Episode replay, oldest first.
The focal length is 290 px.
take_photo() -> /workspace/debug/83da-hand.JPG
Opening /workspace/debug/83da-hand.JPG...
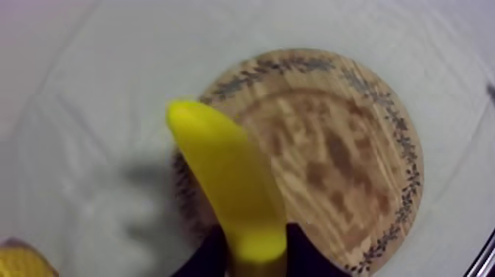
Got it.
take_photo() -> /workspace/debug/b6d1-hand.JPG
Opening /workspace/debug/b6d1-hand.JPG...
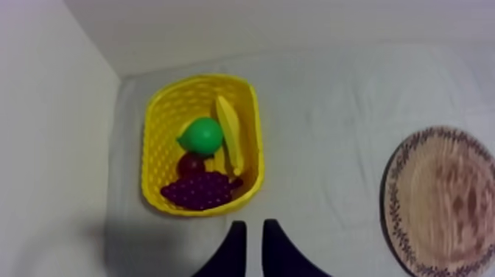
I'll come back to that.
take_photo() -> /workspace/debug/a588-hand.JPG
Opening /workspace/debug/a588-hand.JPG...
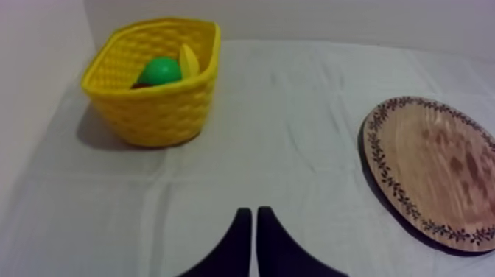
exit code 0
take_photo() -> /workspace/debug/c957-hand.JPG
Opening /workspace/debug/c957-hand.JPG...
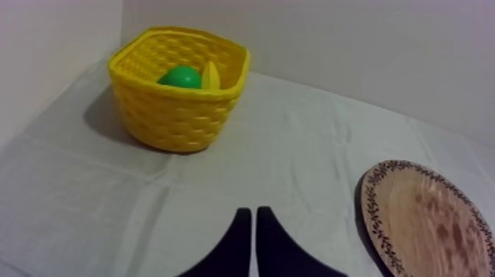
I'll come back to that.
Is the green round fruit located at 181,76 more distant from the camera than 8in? Yes.
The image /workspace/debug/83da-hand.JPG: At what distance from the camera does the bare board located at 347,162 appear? The depth at the bare board located at 347,162 is 13.6in.
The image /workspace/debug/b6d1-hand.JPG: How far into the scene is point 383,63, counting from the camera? Relative to the camera, point 383,63 sits at a depth of 22.5in.
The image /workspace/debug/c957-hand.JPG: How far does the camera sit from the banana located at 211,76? The distance between the lens and the banana located at 211,76 is 18.6in.
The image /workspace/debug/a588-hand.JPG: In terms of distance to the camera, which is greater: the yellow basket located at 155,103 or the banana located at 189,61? Of the yellow basket located at 155,103 and the banana located at 189,61, the one farther from the camera is the banana.
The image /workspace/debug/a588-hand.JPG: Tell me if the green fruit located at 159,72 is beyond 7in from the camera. Yes.
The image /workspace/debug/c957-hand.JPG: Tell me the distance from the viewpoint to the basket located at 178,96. The distance from the camera to the basket located at 178,96 is 12.2in.
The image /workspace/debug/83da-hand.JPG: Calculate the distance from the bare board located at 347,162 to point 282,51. The bare board located at 347,162 and point 282,51 are 6.4in apart.
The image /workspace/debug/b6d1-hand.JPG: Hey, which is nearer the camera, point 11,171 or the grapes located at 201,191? Of the two, point 11,171 and the grapes located at 201,191, the one nearest the camera is point 11,171.
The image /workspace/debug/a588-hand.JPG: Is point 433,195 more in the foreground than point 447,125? Yes.
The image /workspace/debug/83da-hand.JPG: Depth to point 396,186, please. From the lens, point 396,186 is about 13.4in away.
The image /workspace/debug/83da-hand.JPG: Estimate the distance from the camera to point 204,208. The depth at point 204,208 is 14.3in.
